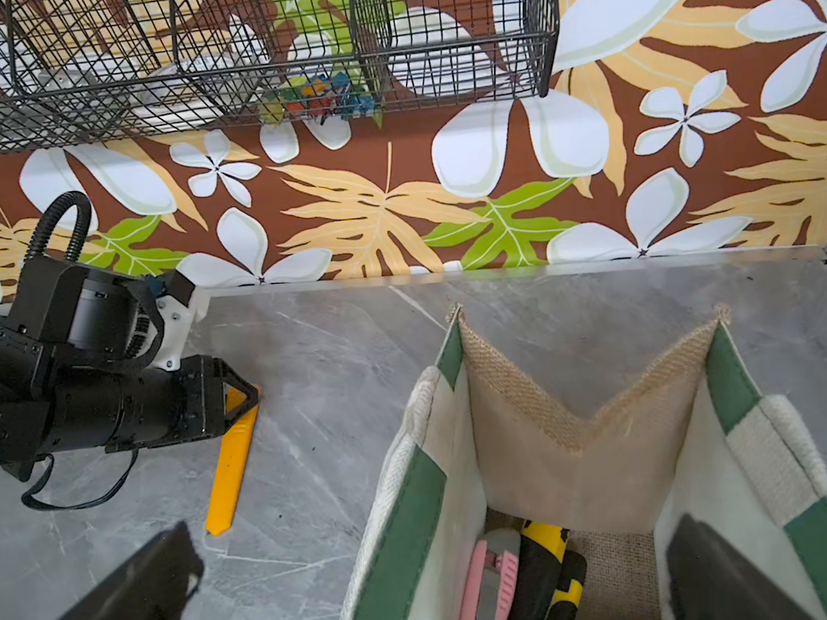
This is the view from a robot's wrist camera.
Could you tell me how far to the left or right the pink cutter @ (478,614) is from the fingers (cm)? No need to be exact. 4cm right.
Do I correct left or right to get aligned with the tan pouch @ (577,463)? Right.
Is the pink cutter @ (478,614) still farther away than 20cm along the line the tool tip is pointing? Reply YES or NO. NO.
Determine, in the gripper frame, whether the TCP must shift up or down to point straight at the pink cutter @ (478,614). Down.
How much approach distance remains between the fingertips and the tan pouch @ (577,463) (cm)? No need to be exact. 12cm.
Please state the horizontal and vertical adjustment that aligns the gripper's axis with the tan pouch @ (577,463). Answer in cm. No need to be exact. 8cm right, 10cm down.
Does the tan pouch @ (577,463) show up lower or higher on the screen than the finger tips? Higher.
